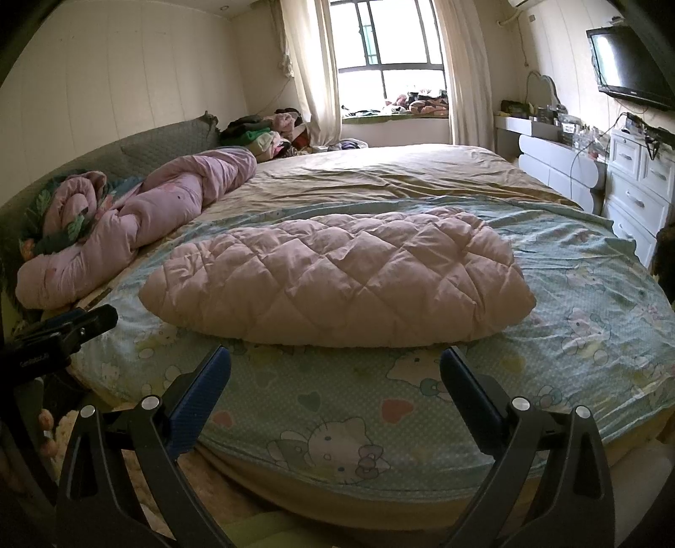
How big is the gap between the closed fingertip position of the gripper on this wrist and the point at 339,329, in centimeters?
16.2

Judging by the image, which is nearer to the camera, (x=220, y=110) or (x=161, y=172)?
(x=161, y=172)

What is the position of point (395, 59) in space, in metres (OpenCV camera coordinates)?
(0.804, -2.912, 2.475)

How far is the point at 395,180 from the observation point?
91.0cm

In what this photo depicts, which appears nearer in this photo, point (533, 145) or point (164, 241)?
point (164, 241)

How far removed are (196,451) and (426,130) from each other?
3152 mm

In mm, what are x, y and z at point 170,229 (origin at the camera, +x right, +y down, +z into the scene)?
(-695, -199, 916)

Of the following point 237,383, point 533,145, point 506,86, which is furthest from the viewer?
point 506,86

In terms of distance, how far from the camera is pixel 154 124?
1.470 m

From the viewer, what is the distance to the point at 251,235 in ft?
1.311

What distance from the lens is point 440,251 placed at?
313 millimetres

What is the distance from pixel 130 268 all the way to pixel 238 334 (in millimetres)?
766

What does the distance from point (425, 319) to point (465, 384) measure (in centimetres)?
19.4

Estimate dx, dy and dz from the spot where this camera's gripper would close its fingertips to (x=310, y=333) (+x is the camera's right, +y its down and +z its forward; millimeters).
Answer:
(-30, 29, 168)

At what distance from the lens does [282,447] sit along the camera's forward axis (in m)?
0.235

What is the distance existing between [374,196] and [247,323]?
0.631 m

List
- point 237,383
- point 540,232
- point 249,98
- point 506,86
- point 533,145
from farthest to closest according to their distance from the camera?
point 249,98, point 506,86, point 533,145, point 540,232, point 237,383

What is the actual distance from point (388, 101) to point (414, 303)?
324.9cm

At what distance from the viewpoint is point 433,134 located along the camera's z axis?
2471mm

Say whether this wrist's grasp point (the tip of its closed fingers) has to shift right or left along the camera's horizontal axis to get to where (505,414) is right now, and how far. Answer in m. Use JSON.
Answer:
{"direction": "right", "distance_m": 0.051}

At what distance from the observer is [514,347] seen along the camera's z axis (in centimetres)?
26.3

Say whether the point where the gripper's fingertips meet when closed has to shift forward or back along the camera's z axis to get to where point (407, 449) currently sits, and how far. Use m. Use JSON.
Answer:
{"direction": "forward", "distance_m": 0.079}

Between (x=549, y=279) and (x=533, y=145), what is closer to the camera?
(x=549, y=279)

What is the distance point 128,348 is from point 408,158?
55.63 inches

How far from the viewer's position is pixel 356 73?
2.664m

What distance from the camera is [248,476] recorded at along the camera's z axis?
8.67 inches

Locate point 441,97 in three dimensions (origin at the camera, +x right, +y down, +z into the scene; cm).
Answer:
(118.3, -200.9, 220.8)
